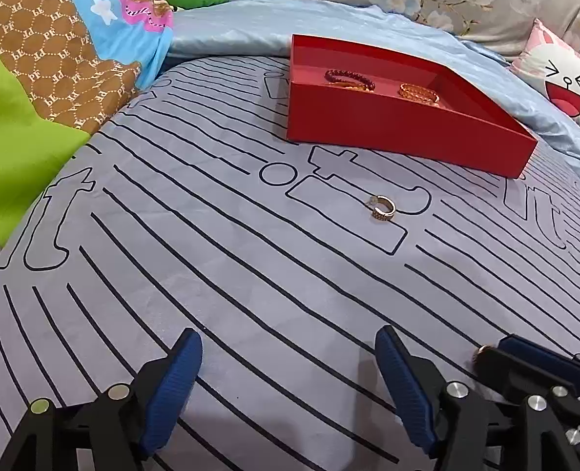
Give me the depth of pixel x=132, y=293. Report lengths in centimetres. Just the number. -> 12.9
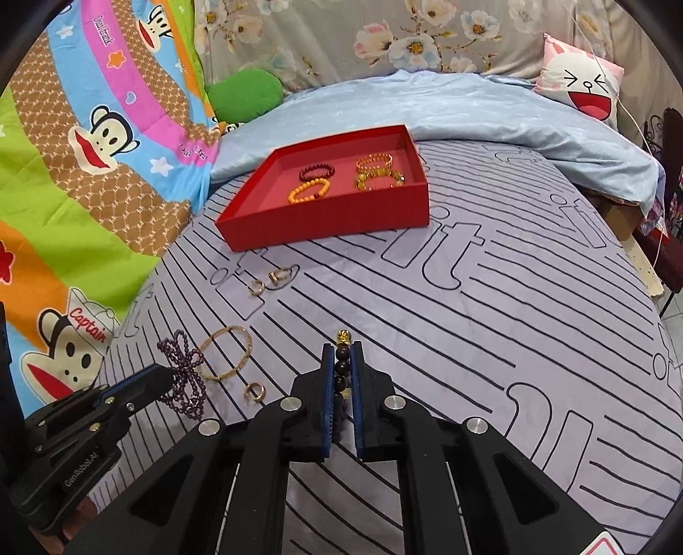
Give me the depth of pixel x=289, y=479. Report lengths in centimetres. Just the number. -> 13.8
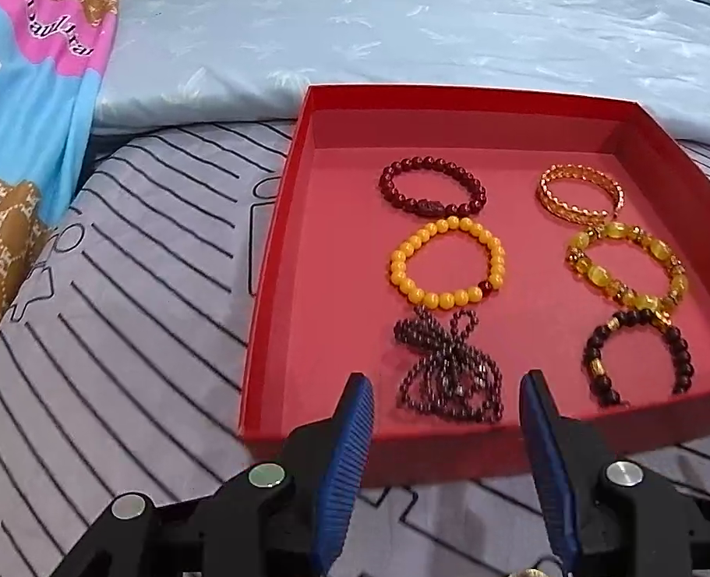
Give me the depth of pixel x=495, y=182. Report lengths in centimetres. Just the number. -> 29.7
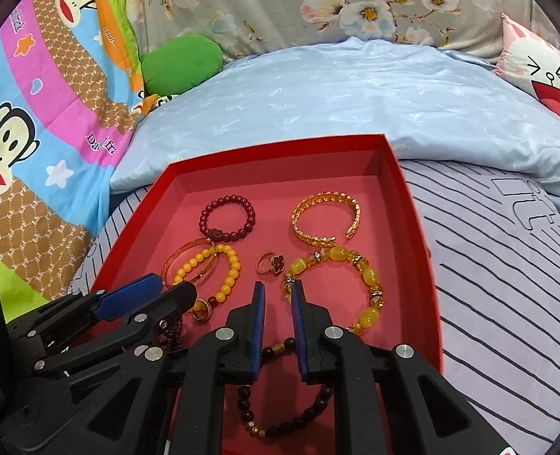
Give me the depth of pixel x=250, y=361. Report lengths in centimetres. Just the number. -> 6.7
